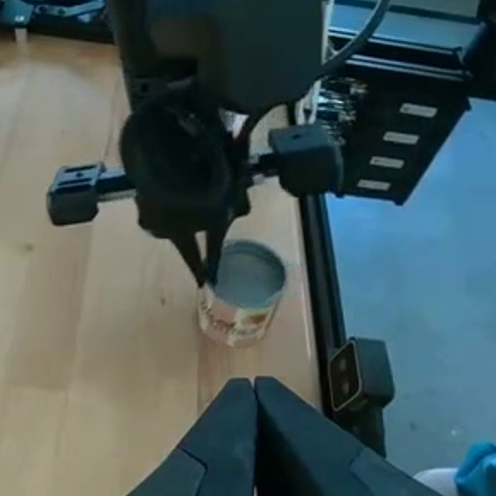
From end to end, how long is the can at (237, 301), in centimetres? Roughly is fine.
8 cm end to end.
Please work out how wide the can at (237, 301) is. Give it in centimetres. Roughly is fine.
The can at (237, 301): about 5 cm.
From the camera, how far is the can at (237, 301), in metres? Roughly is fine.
It's 0.42 m away.
